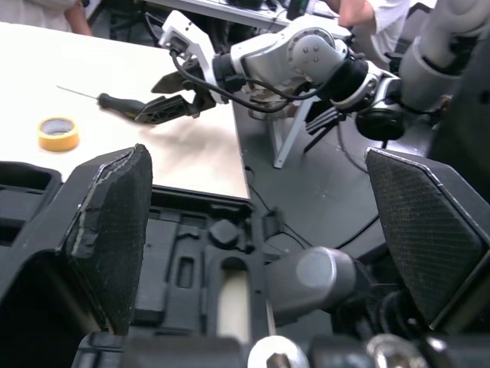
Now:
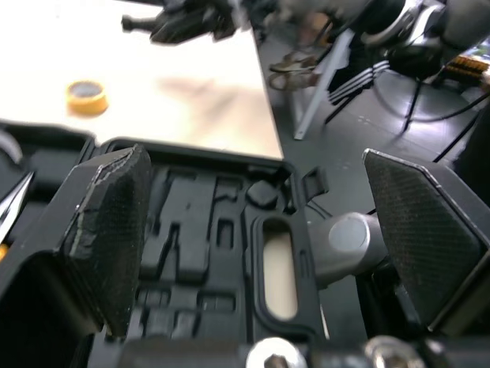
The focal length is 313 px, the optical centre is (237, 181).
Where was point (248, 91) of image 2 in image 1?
[219, 128]
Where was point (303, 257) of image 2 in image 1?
[259, 296]
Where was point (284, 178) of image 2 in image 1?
[246, 217]
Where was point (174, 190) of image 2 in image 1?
hidden
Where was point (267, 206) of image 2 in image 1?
[228, 244]
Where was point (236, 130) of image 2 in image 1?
[204, 167]
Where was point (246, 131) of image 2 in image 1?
[214, 168]
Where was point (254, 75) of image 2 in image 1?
[226, 112]
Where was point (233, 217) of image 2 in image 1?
[194, 255]
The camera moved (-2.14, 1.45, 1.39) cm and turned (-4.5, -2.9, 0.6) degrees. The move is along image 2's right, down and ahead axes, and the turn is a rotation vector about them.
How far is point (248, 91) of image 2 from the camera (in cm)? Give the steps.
Same point in image 1: (219, 128)
Lens distortion: small
Corrected for the turn = (219, 128) rotated by (4.5, 2.9, -0.6) degrees = (234, 103)
Parallax in x = 234 - 248 = -14 px
Pixels from centre = 234 - 237 = -3 px
Depth = (focal length * move right - pixels from centre * move ahead) / parallax = (313 * (-2.14) - (-3) * 1.39) / (-14) = (-669.82 - (-4.17)) / (-14) = -665.65 / (-14) = 47.5 cm
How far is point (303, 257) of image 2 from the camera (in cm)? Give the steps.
Same point in image 1: (259, 296)
Lens distortion: small
Corrected for the turn = (259, 296) rotated by (4.5, 2.9, -0.6) degrees = (275, 269)
Parallax in x = 275 - 303 = -28 px
Pixels from centre = 275 - 237 = 38 px
Depth = (focal length * move right - pixels from centre * move ahead) / parallax = (313 * (-2.14) - 38 * 1.39) / (-28) = (-669.82 - 52.82) / (-28) = -722.64 / (-28) = 25.8 cm
